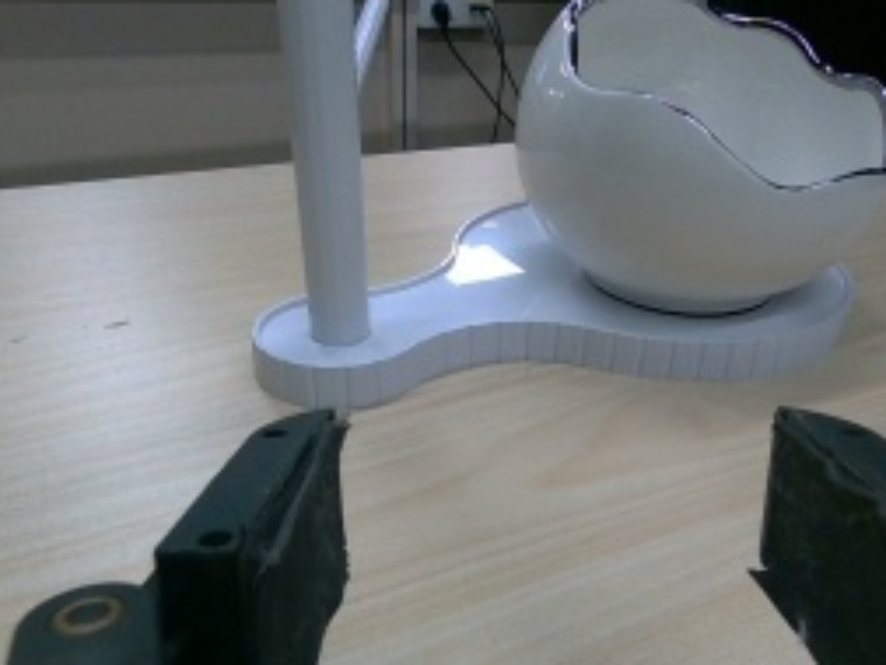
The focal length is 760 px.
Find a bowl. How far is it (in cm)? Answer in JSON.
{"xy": [709, 152], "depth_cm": 21.9}
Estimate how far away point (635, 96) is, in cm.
22.1
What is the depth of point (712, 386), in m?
0.26
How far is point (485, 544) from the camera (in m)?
0.19
